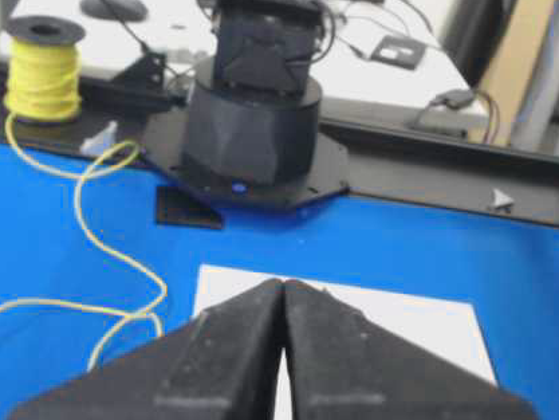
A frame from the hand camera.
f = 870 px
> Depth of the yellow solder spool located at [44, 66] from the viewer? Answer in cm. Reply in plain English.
The yellow solder spool located at [44, 66] lies at roughly 78.8 cm from the camera.
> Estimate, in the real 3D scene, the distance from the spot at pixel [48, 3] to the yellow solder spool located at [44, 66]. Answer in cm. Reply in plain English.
A straight line from the spot at pixel [48, 3] to the yellow solder spool located at [44, 66] would be 42.6 cm long.
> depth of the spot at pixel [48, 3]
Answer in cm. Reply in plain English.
Measured from the camera, the spot at pixel [48, 3] is 117.7 cm away.
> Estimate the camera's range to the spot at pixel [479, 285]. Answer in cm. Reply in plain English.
Looking through the camera, the spot at pixel [479, 285] is about 69.5 cm away.
